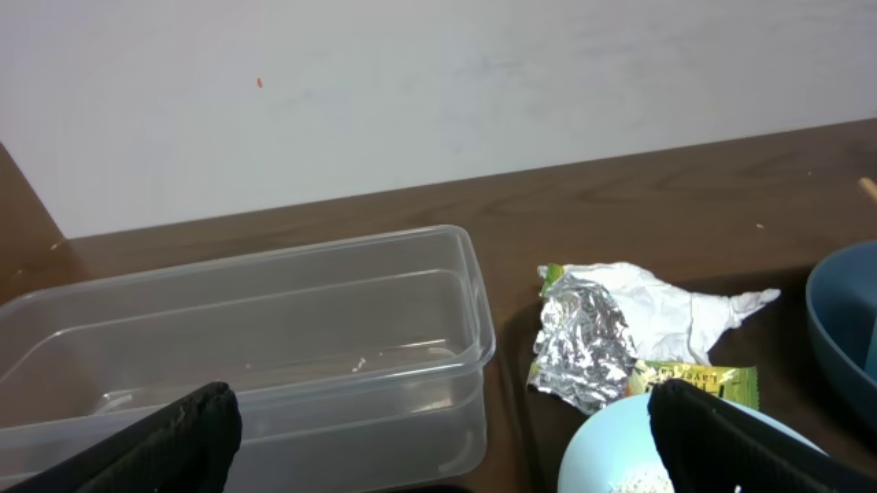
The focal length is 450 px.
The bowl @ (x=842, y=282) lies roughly 33.1cm from the fingertips.
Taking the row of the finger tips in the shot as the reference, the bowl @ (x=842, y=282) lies above it.
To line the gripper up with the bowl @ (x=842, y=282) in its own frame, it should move 26.6cm to the right and 7.8cm down.
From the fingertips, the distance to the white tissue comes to 26.8cm.
